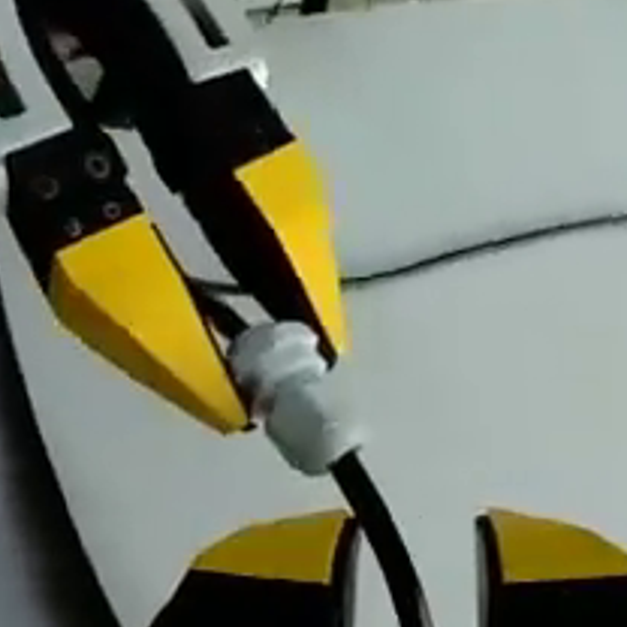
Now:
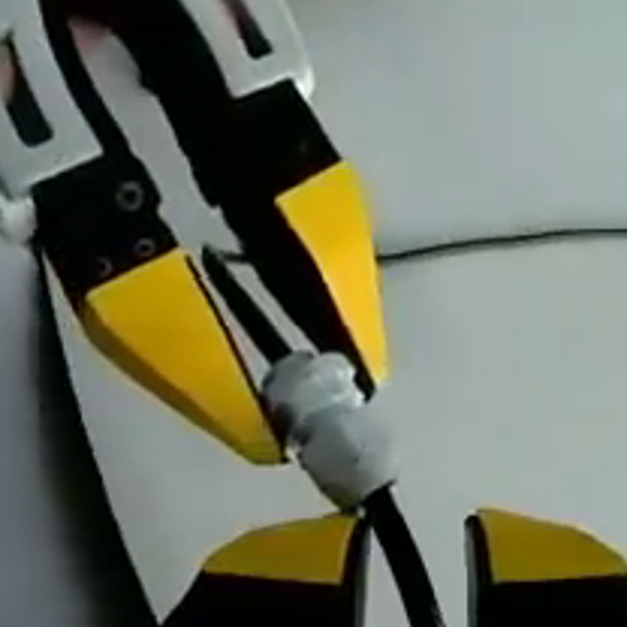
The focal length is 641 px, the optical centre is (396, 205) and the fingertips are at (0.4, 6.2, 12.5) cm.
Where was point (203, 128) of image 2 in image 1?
[163, 115]
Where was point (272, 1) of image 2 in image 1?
[228, 2]
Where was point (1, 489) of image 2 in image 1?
out of view
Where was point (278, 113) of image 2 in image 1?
[235, 98]
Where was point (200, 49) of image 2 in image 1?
[161, 40]
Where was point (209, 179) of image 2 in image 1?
[169, 167]
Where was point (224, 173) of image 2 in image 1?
[184, 157]
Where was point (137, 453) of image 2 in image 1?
[91, 459]
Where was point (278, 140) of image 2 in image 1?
[235, 123]
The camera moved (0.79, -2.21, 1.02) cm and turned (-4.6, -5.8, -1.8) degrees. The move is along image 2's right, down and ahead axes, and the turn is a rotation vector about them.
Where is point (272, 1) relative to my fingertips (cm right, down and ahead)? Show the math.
In image 1: (228, 2)
Lens distortion: too large to triangulate
Depth ~ 14.2 cm
Right of the camera ~ -2.9 cm
Down from the camera ~ -4.8 cm
Offset = (right, down, depth) - fingertips = (-2.9, -4.8, 14.2) - (0.4, 6.2, 12.5) = (-3.3, -11.0, 1.7) cm
Would the fingertips close on that exact spot? no
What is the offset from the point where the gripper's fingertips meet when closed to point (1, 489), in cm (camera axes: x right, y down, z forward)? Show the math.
In image 1: out of view, so can't triangulate
Depth ~ 23.4 cm
Right of the camera ~ -18.3 cm
Down from the camera ~ 13.2 cm
Offset = (right, down, depth) - fingertips = (-18.3, 13.2, 23.4) - (0.4, 6.2, 12.5) = (-18.7, 7.0, 10.9) cm
Would the fingertips close on that exact spot? no
